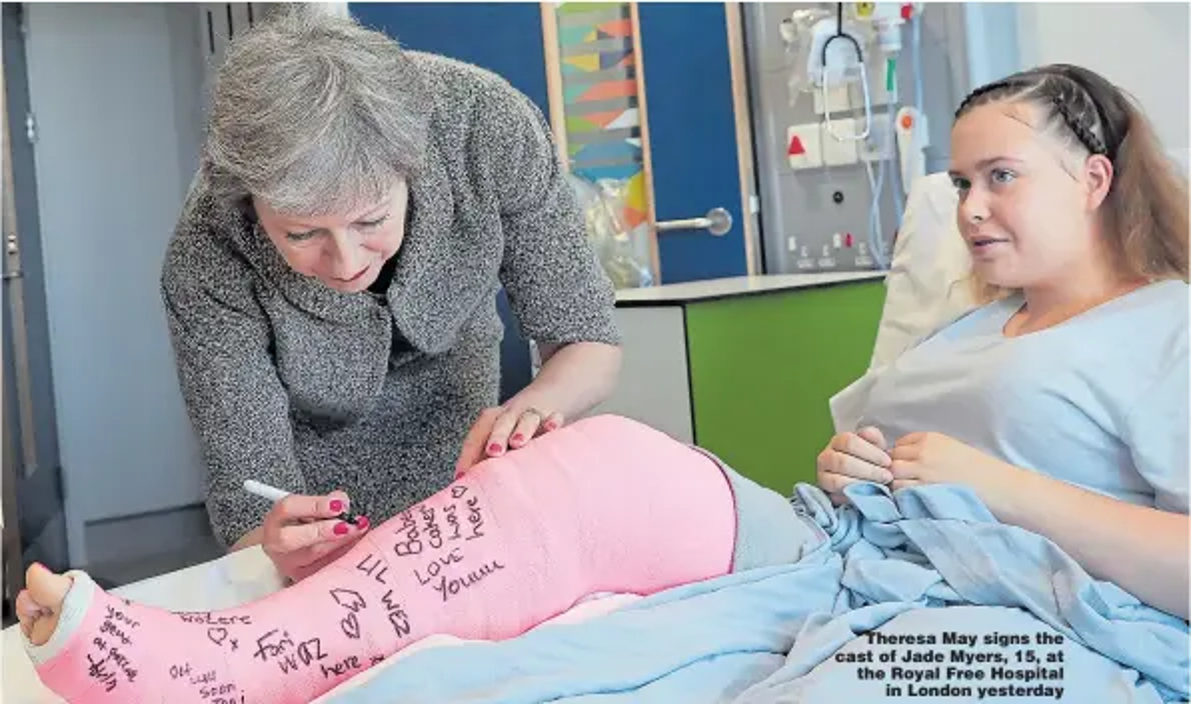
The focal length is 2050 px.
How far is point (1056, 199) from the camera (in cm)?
220.0
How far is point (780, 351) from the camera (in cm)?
342.0
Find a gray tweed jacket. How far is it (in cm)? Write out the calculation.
Pixel: (366, 349)
Endpoints: (206, 457), (562, 177)
Size in the image = √((562 − 206)² + (457 − 177)²) = 453 px
True size ≈ 51.2 cm
Distance = focal length × true size ÷ size in the image = 2050 × 51.2 ÷ 453 = 231.7 cm
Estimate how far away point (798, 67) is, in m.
3.880
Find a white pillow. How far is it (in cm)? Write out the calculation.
Pixel: (924, 271)
Endpoints: (888, 363), (946, 175)
Size in the image = √((946 − 888)² + (363 − 175)²) = 197 px
True size ≈ 27.4 cm
Distance = focal length × true size ÷ size in the image = 2050 × 27.4 ÷ 197 = 285.1 cm
